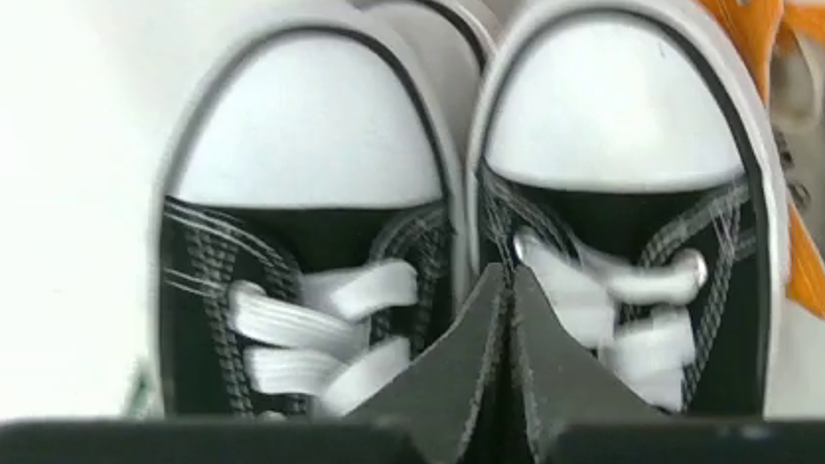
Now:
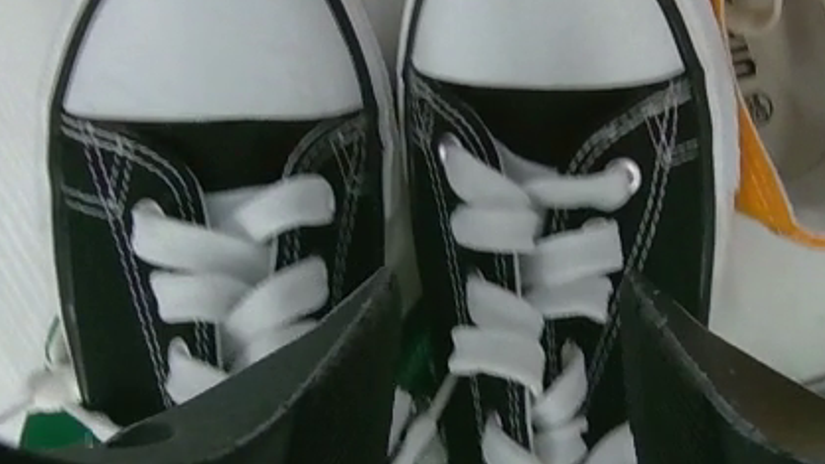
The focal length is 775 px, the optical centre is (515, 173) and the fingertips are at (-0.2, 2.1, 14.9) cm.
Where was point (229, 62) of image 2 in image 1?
[326, 157]
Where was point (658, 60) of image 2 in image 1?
[721, 163]
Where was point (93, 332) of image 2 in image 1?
[190, 404]
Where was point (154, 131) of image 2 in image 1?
[258, 218]
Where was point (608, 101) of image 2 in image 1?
[677, 202]
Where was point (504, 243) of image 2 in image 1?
[588, 338]
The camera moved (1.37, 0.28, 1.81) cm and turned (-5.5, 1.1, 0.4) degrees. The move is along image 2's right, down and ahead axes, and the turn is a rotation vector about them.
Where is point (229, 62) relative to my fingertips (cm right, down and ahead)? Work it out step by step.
Match in image 1: (326, 157)
Lens distortion: small
Corrected for the turn = (326, 157) rotated by (5.5, -1.1, -0.4) degrees = (308, 83)
Shift in x = 308 - 229 = 79 px
Pixels from centre = 308 - 515 = -207 px
Depth = (focal length · move right - pixels from centre · move ahead) / shift = (775 · 1.37 - (-207) · 1.81) / 79 = (1061.75 - (-374.67)) / 79 = 1436.42 / 79 = 18.2 cm
Right of the camera = (x - centre x) · depth / focal length = (229 - 515) · 18.2 / 775 = -6.7 cm
Down from the camera = (y - centre y) · depth / focal length = (62 - 173) · 18.2 / 775 = -2.6 cm
Offset = (right, down, depth) - fingertips = (-6.7, -2.6, 18.2) - (-0.2, 2.1, 14.9) = (-6.5, -4.7, 3.3) cm
Between the fingers? no
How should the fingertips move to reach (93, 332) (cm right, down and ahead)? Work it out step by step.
Match in image 1: (190, 404)
Lens distortion: small
Corrected for the turn = (190, 404) rotated by (5.5, -1.1, -0.4) degrees = (182, 329)
Shift in x = 182 - 93 = 89 px
Pixels from centre = 182 - 515 = -333 px
Depth = (focal length · move right - pixels from centre · move ahead) / shift = (775 · 1.37 - (-333) · 1.81) / 89 = (1061.75 - (-602.73)) / 89 = 1664.48 / 89 = 18.7 cm
Right of the camera = (x - centre x) · depth / focal length = (93 - 515) · 18.7 / 775 = -10.2 cm
Down from the camera = (y - centre y) · depth / focal length = (332 - 173) · 18.7 / 775 = 3.8 cm
Offset = (right, down, depth) - fingertips = (-10.2, 3.8, 18.7) - (-0.2, 2.1, 14.9) = (-10.0, 1.7, 3.8) cm
Between the fingers? no
